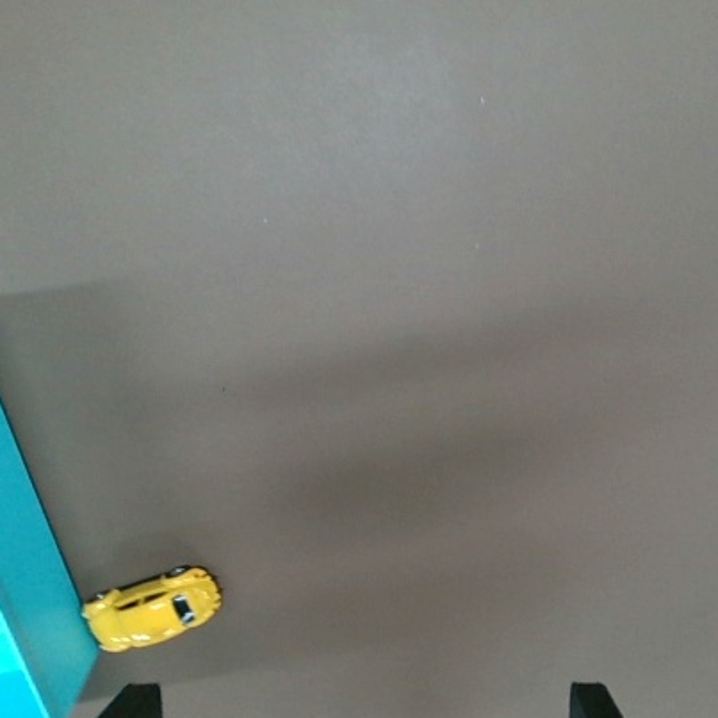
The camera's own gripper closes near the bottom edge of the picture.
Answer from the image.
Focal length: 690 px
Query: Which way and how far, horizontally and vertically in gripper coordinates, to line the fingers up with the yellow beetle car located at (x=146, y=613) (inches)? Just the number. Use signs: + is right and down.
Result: [-7.8, 4.4]
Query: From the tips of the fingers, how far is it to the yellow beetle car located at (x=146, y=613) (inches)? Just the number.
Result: 17.1
